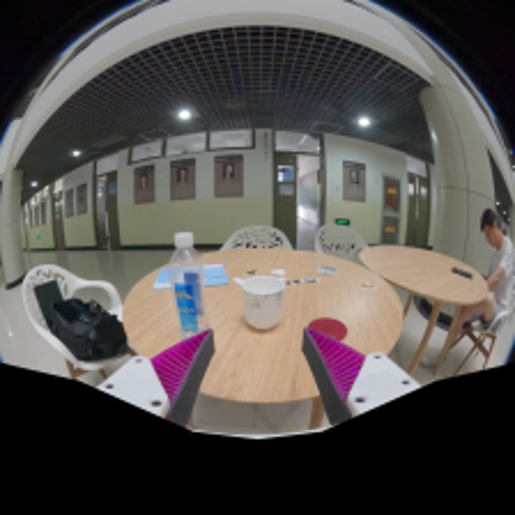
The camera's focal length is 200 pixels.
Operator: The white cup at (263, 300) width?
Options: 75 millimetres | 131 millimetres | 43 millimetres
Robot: 75 millimetres
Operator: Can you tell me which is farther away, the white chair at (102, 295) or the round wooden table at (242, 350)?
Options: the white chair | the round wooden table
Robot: the white chair
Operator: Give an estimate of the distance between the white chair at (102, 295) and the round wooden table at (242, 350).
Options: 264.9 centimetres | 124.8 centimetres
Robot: 264.9 centimetres
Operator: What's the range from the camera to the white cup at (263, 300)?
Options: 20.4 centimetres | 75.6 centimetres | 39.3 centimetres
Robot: 39.3 centimetres
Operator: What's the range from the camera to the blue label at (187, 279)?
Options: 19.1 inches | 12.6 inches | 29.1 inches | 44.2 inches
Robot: 12.6 inches
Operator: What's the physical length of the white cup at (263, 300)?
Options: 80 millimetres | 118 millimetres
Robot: 118 millimetres
